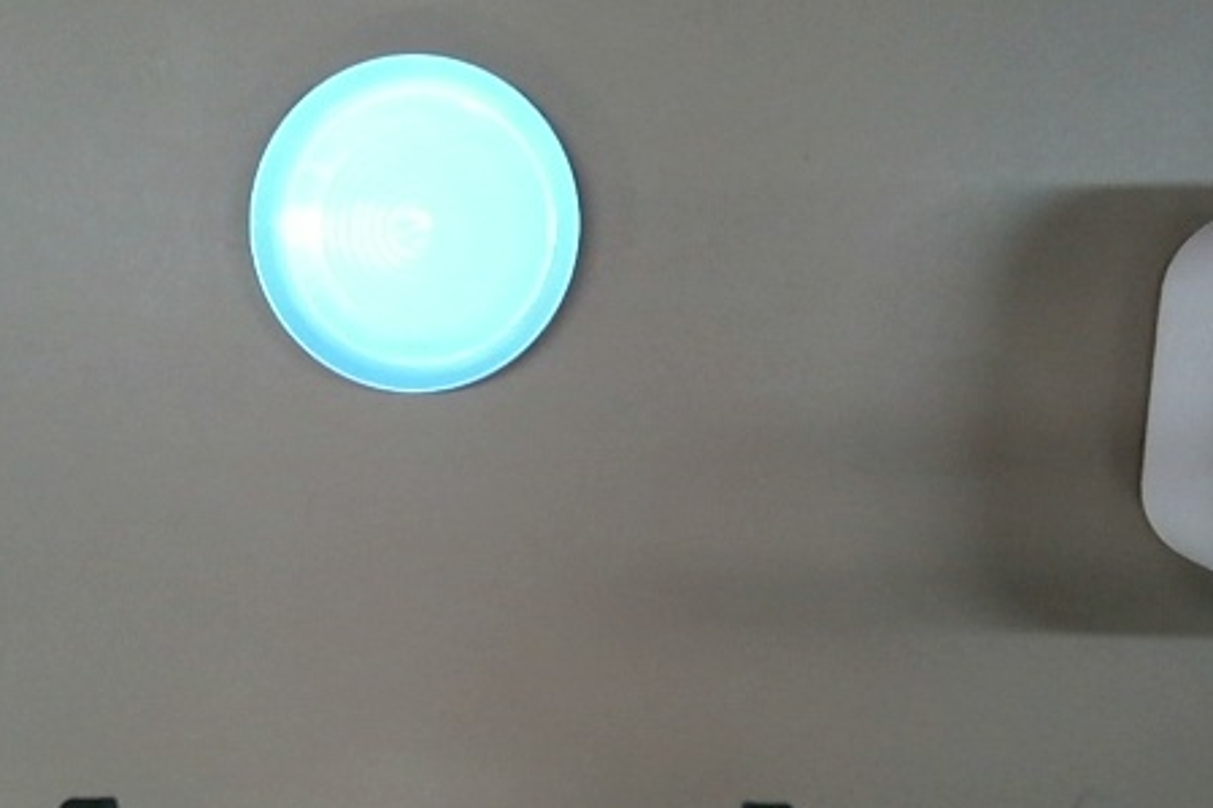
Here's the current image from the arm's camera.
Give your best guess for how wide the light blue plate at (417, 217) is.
Roughly 18.3cm.
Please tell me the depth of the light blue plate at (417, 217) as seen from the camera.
Around 59.3cm.
